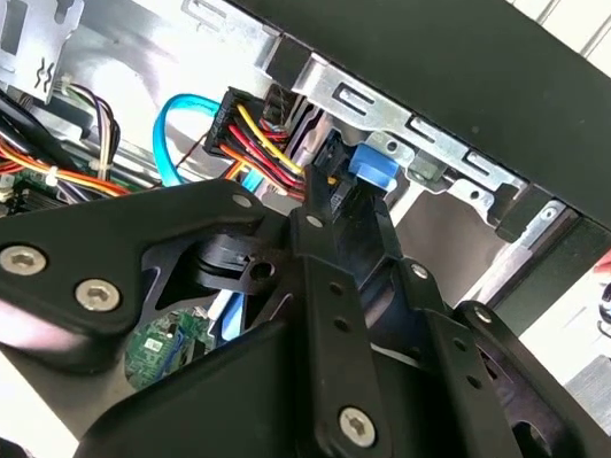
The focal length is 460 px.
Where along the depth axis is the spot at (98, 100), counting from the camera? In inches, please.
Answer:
Approx. 10.0 in.
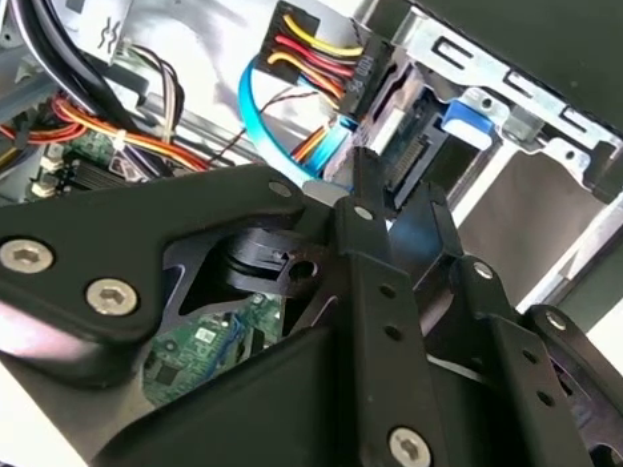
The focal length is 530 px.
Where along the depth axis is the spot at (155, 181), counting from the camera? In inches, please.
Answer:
Approx. 3.8 in.
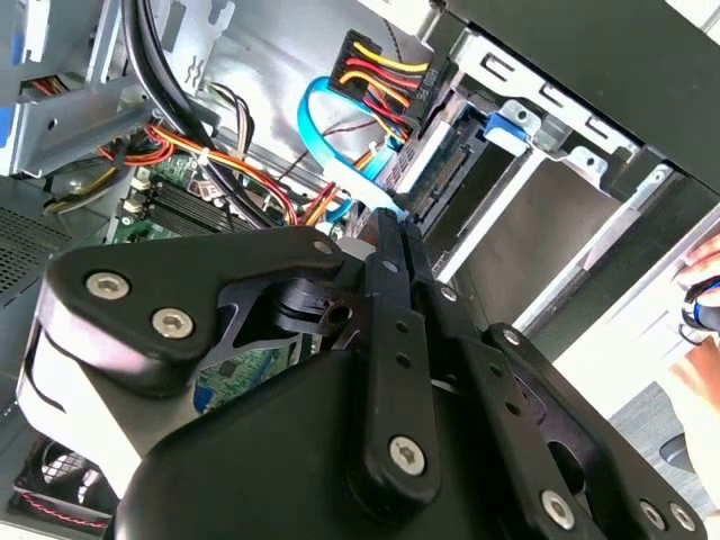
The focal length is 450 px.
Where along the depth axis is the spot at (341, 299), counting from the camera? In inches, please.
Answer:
Approx. 4.5 in.
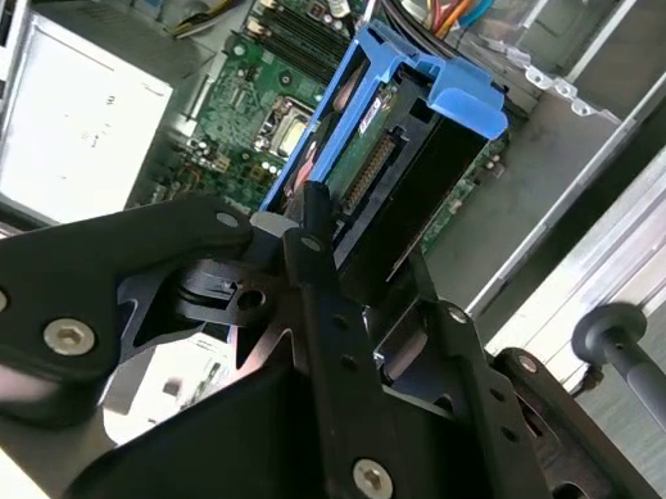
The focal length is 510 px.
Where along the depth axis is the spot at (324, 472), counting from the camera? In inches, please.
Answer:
Approx. 2.5 in.
